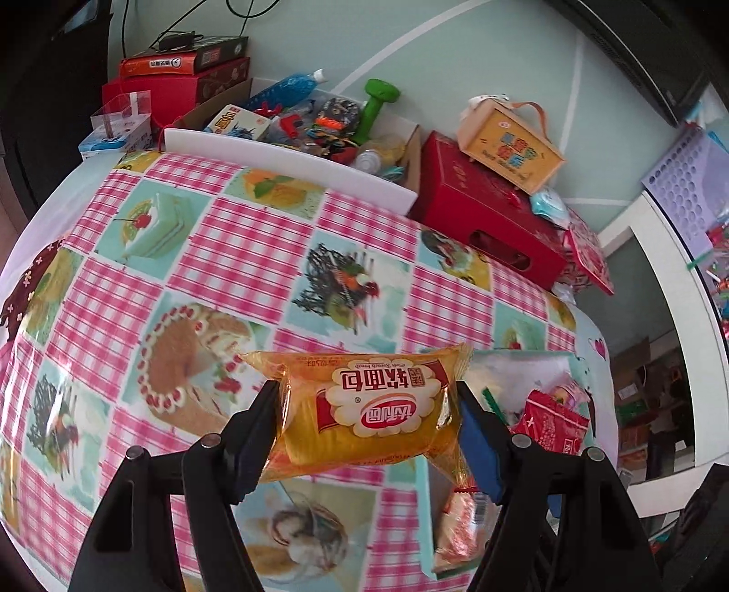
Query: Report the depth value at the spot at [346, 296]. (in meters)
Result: 0.294
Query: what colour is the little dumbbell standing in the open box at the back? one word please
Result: green
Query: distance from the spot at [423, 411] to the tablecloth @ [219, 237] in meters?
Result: 0.273
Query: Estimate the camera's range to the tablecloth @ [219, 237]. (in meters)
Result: 0.266
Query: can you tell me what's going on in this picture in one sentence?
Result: a black two-fingered gripper is holding a packaged item in a shiny yellow-orange wrapper above a table with a pink checked, food-print cover, with a tray of packets at the right and boxes of odds and ends along the back.
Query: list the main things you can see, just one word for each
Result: bread, gripper, tablecloth, tray, boxes, dumbbell, bottle
